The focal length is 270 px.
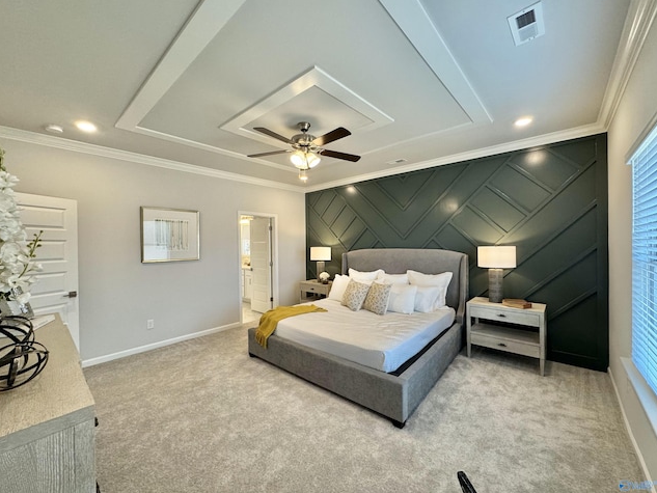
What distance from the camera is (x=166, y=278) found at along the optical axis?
396cm

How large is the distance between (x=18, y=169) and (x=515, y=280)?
19.1ft

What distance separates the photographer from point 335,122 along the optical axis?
2.78 meters

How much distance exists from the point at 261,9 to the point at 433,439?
2.97m

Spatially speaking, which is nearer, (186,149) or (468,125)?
(468,125)

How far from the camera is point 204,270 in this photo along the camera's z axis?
4.37 metres

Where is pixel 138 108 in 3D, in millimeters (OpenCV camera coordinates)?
(-1687, -1226, 2428)

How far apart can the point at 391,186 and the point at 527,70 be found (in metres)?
2.67

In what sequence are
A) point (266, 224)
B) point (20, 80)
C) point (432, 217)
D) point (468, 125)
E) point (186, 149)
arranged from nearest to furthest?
1. point (20, 80)
2. point (468, 125)
3. point (186, 149)
4. point (432, 217)
5. point (266, 224)

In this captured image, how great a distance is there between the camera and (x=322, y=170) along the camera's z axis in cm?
456

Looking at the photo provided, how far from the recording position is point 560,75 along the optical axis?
2.06 meters

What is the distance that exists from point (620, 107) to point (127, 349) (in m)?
5.83

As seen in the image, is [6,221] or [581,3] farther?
[581,3]

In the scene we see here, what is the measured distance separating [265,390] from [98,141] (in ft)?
11.1

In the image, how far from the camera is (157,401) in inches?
99.9

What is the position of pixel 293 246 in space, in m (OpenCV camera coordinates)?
(-0.74, 0.00, 5.78)

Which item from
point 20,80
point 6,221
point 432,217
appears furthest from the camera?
point 432,217

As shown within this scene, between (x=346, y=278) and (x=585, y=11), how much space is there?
3.53 metres

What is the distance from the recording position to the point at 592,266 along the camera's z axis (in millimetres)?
3017

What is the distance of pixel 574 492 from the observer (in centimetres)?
156

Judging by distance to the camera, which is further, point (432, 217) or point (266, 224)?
point (266, 224)

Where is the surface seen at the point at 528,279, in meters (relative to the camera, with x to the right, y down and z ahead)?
(2.49, 0.41, 3.39)

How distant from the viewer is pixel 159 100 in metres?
2.32
